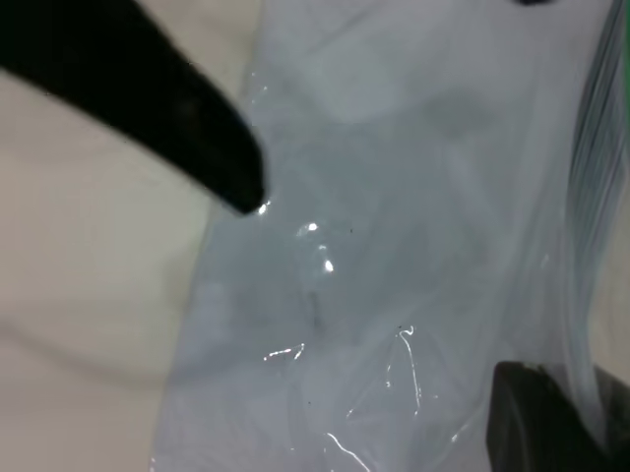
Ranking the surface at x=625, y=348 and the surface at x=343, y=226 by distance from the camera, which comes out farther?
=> The surface at x=343, y=226 is the more distant one.
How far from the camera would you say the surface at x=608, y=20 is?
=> Looks like 0.277 meters.
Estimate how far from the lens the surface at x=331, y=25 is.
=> Maybe 0.302 meters.
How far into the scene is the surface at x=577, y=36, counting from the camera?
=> Roughly 0.279 meters from the viewpoint.
